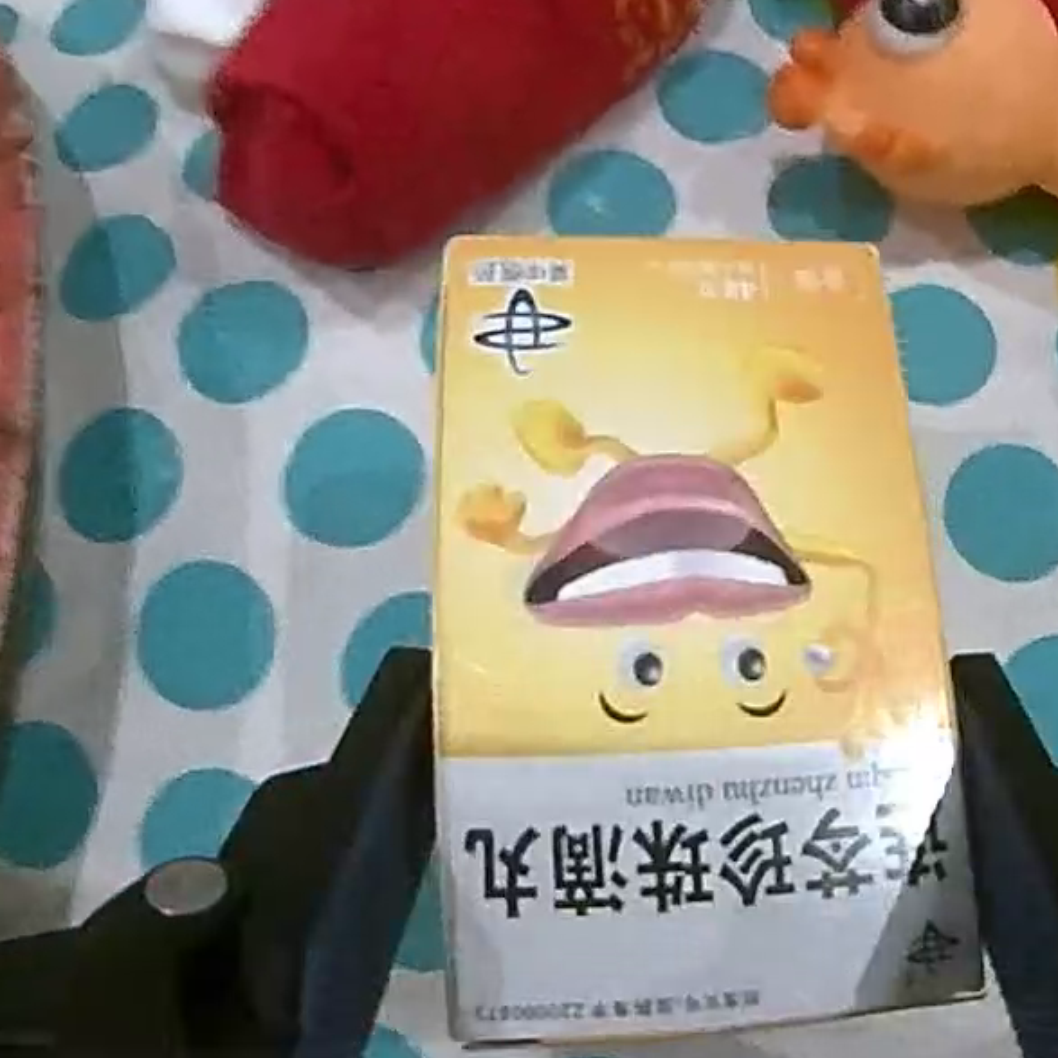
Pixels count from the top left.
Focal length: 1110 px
Input: To centre the orange toy by extending the frame, which side should I extend, right or left?
Output: right
Input: From the viewpoint of someone looking back toward the camera, is the orange toy on their right or left?
Output: left
